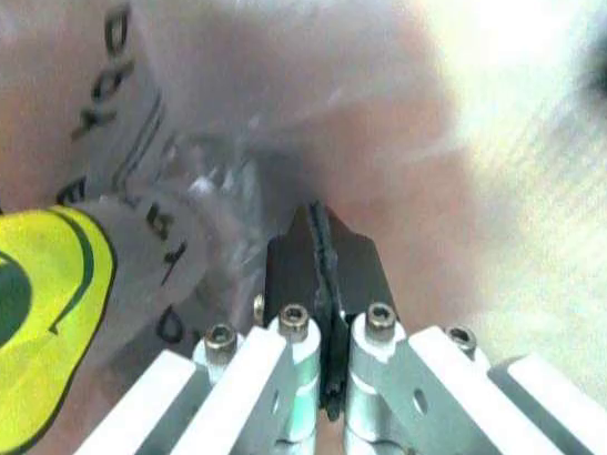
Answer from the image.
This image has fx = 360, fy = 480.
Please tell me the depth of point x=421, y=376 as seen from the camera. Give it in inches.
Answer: 3.0 in
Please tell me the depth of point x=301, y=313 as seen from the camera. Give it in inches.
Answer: 3.6 in
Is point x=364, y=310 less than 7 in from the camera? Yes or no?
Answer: Yes
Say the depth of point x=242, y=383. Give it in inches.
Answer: 2.7 in
